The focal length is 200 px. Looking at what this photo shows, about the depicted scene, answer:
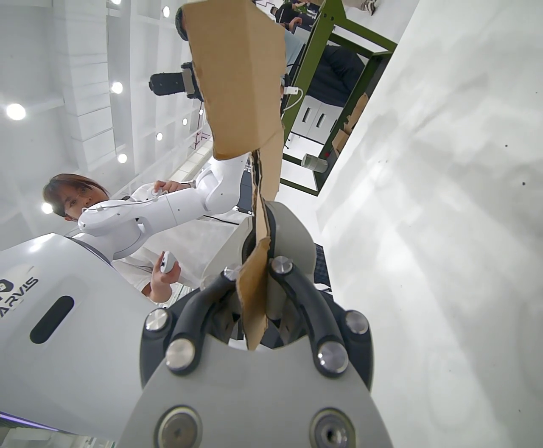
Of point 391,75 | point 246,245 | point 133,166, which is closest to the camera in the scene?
point 246,245

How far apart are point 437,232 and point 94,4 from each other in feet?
17.038

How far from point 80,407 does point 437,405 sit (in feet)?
1.418

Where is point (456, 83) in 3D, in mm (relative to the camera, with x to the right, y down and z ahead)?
(257, -172, 246)

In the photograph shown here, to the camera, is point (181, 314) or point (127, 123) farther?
point (127, 123)

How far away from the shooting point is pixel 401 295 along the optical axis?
0.253m

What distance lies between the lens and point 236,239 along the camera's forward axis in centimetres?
10.4

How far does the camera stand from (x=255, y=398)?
0.049 m

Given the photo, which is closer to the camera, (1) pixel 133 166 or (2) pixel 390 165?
(2) pixel 390 165

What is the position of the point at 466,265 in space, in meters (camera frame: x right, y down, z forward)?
(0.201, 0.054, 0.186)

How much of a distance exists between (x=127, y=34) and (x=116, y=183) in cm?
289.2

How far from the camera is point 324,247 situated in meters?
0.523

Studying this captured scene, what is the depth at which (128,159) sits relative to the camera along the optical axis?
4525 mm

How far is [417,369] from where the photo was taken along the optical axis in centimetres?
20.1

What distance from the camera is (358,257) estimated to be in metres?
0.370

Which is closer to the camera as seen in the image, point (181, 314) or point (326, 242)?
point (181, 314)

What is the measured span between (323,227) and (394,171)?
260 mm

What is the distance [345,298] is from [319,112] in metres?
1.492

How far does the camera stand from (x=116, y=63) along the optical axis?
144.23 inches

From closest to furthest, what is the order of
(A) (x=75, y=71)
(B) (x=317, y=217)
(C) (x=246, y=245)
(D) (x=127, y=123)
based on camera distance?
1. (C) (x=246, y=245)
2. (B) (x=317, y=217)
3. (A) (x=75, y=71)
4. (D) (x=127, y=123)

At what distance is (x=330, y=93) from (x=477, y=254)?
1.127 meters

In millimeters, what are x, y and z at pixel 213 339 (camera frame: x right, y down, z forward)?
(-17, 40, 62)

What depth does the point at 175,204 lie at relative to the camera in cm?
51.3
